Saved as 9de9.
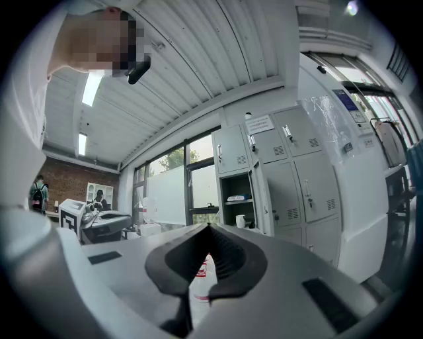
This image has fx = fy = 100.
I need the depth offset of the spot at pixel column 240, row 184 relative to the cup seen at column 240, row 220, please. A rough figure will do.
0.4m
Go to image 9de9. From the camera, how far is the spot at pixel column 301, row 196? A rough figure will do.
0.5m
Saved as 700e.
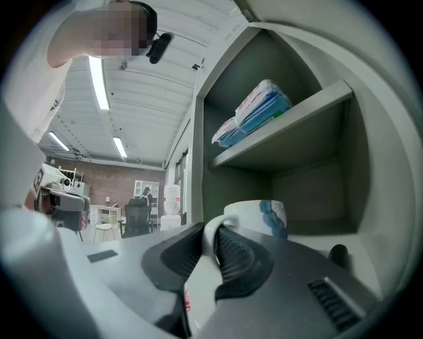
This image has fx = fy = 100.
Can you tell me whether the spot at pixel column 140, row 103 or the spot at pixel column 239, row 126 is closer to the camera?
the spot at pixel column 239, row 126
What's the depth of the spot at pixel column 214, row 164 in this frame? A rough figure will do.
0.2m
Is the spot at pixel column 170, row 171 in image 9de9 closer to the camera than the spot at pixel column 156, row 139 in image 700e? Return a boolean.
true
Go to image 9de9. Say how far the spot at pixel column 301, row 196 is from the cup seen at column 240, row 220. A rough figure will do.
0.5m
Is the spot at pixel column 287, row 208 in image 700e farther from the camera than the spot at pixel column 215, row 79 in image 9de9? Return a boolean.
false
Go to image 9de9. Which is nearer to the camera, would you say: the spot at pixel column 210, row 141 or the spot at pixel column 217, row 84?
the spot at pixel column 217, row 84
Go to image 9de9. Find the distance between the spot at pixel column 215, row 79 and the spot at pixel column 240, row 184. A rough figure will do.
1.6m
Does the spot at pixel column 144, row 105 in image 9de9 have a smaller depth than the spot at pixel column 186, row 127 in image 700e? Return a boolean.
true
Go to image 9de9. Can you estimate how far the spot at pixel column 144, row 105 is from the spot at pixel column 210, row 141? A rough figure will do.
1.5m
